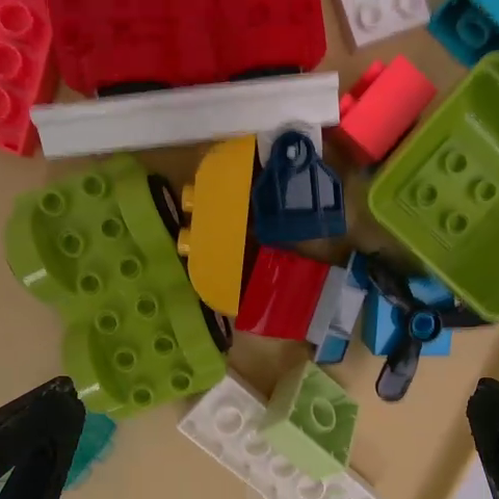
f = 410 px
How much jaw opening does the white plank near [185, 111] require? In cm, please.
I'd say 1.8 cm.

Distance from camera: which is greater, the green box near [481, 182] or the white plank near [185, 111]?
It would be the green box.

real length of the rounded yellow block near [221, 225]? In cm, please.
It's 5.8 cm long.

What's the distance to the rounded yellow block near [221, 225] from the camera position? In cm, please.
14.5 cm, roughly.

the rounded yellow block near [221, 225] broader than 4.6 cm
no

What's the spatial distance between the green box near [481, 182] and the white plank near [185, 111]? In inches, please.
Around 4.5 in, point to point.

